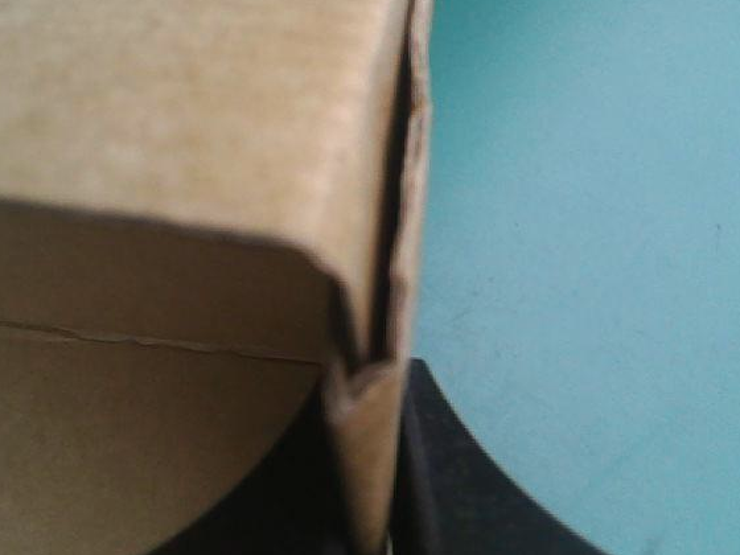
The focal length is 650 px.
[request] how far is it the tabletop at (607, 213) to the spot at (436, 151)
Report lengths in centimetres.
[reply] 8.4 cm
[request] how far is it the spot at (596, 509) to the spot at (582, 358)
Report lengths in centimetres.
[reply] 5.8 cm
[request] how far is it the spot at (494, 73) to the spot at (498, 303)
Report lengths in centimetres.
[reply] 12.0 cm
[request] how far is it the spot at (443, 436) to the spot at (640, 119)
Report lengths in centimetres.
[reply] 27.5 cm
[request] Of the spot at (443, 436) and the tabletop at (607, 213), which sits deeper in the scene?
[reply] the tabletop at (607, 213)
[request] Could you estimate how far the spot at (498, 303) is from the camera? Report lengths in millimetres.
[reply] 287 mm
